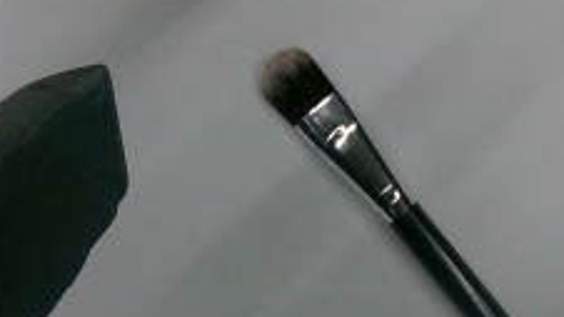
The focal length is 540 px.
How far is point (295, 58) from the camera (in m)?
0.19
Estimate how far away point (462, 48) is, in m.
0.20
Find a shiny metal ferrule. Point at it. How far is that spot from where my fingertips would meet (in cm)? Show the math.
Where the fingertips would meet: pixel (400, 114), depth ≈ 11.2 cm
Shiny metal ferrule: pixel (330, 128), depth ≈ 18.7 cm
Ahead = object depth − fingertip depth = 18.7 − 11.2 = 7.5 cm
Right of the fingertips ≈ -1.7 cm
Down from the fingertips ≈ 0.6 cm
Straight-line distance = √(ahead² + right² + down²) = √(7.5² + (-1.7)² + 0.6²) = 7.7 cm
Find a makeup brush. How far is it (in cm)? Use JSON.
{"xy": [303, 96], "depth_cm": 18.8}
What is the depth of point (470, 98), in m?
0.19
